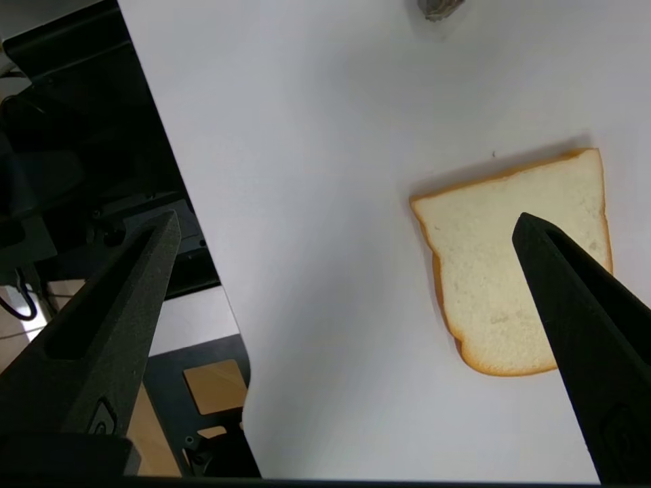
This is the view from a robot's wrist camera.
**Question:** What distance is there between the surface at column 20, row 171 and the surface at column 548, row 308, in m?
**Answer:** 0.314 m

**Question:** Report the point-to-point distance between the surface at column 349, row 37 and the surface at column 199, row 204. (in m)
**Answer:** 0.143 m

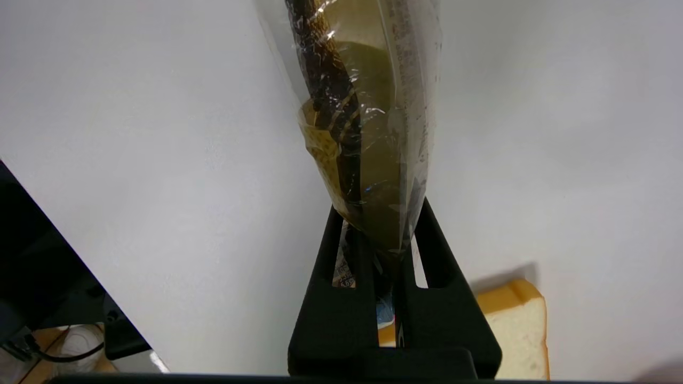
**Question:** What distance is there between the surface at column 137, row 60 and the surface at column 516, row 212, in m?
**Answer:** 0.215 m

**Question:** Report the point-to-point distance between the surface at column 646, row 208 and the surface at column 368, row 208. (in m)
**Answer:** 0.217 m

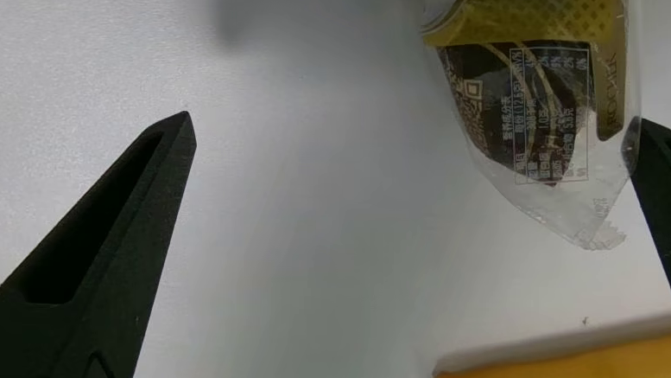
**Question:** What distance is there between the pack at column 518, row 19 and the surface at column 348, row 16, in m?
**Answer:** 0.048 m

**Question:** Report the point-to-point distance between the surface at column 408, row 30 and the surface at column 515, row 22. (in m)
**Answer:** 0.040 m

